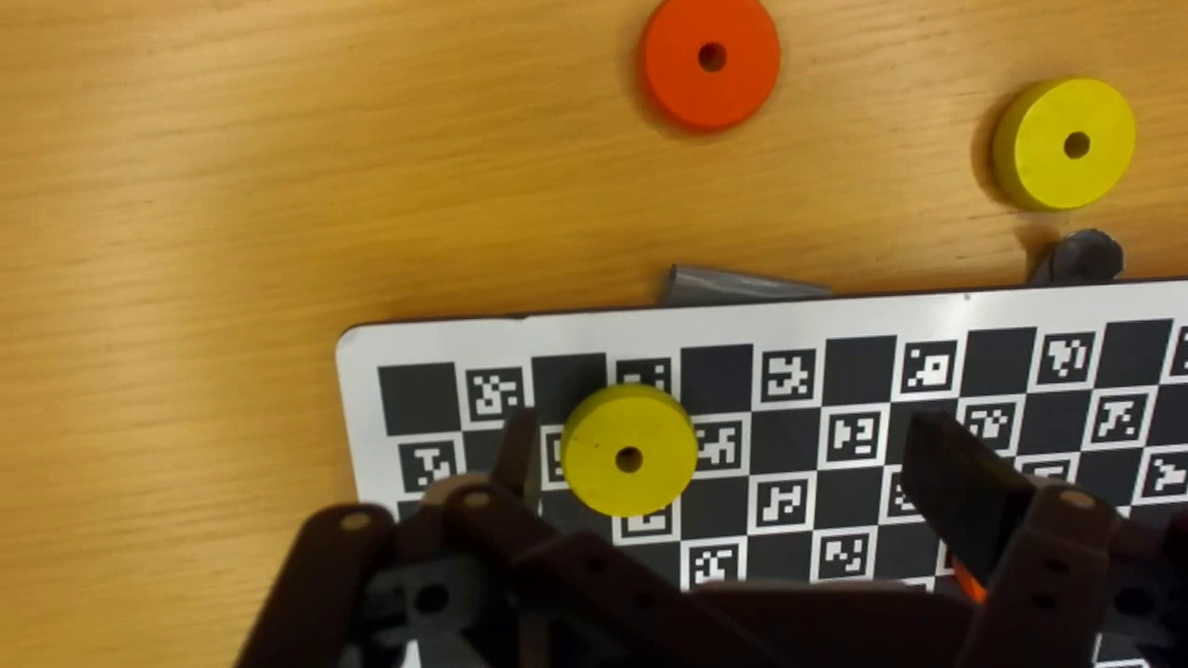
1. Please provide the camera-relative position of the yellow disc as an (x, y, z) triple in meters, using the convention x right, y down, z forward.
0.009, 0.024, 0.178
